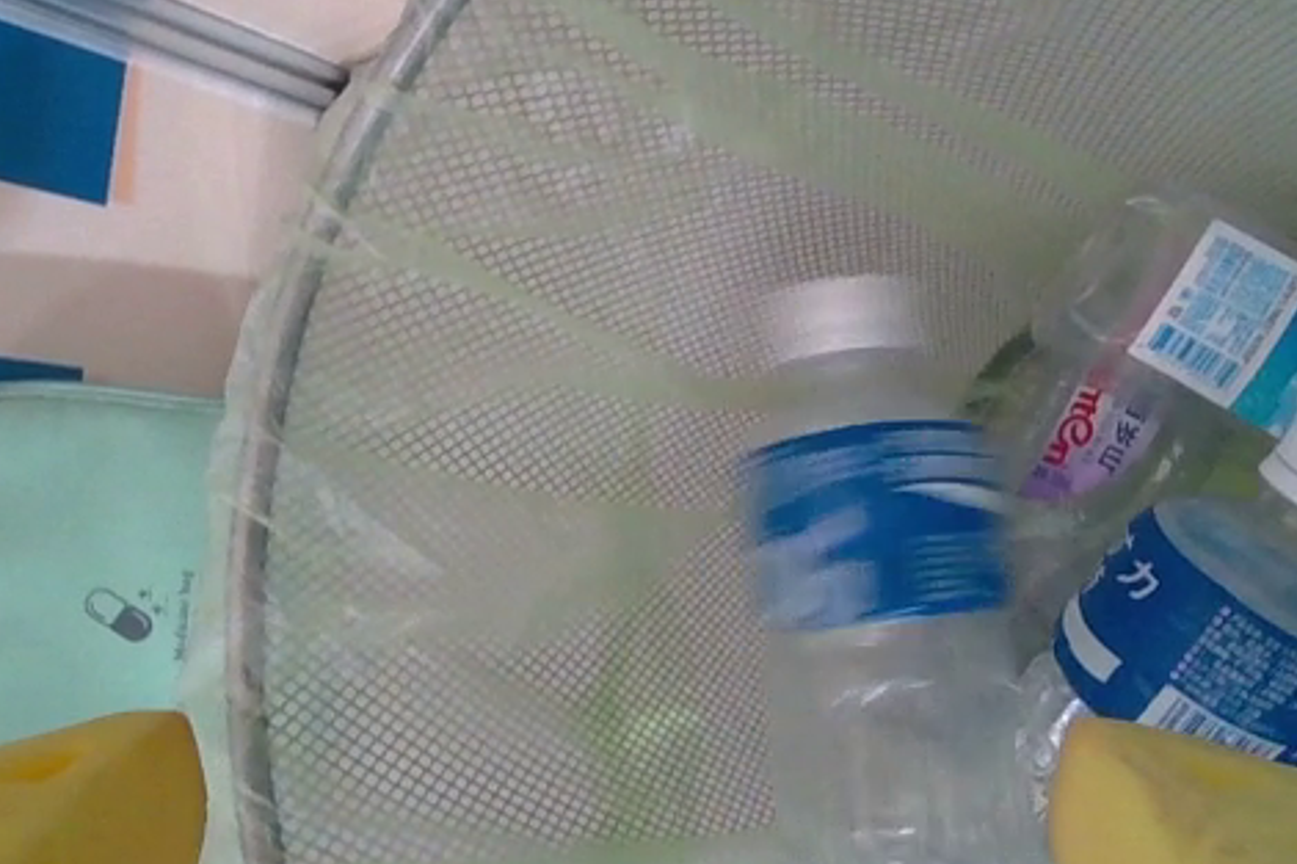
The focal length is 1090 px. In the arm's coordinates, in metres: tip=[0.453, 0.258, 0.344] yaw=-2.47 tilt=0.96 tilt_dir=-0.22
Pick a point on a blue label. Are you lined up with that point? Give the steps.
Blue label: at (867, 550)
Going straight down, the gripper lands at: (1234, 681)
Gap right in the image ≈ -0.068 m
Gap up in the image ≈ 0.030 m
Image right, in the arm's axes = (cos(yaw), sin(yaw)) = (cos(-2.47), sin(-2.47)) = (-0.783, -0.622)
Image up, in the arm's axes = (-sin(yaw), cos(yaw)) = (0.622, -0.783)
Move = gap right * image right + gap up * image up = -0.068 * (-0.783, -0.622) + 0.030 * (0.622, -0.783) = (0.072, 0.019) m
New position = tip + move = (0.453, 0.258) + (0.072, 0.019) = (0.525, 0.277) m
Distance to move = sqrt(0.072^2 + 0.019^2) = 0.074 m
Lined up (within 0.02 m)? 0.074 >= 0.02, so no
